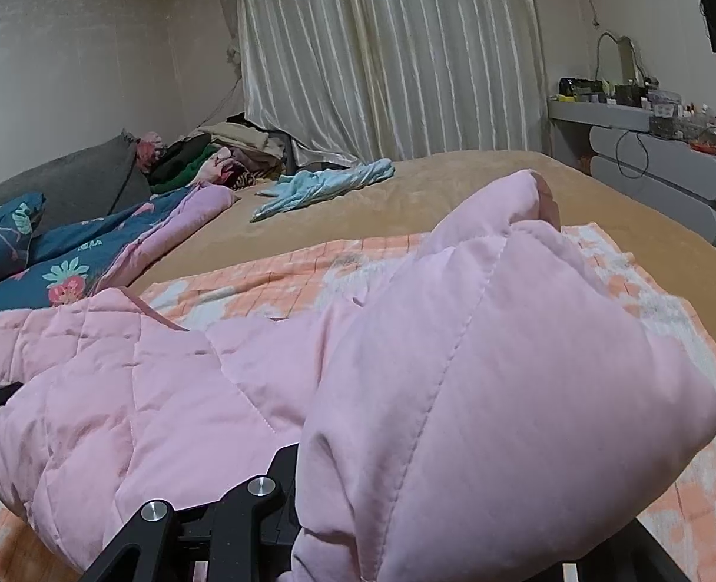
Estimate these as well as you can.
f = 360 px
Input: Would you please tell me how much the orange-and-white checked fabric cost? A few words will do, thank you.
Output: Sorry, the photo can't show its price.
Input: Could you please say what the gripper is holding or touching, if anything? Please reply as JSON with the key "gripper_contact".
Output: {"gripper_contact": "pink quilted fabric item"}
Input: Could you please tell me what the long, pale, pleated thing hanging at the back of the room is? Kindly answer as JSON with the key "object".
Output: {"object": "curtains"}
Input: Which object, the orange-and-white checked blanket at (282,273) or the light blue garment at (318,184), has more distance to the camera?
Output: light blue garment
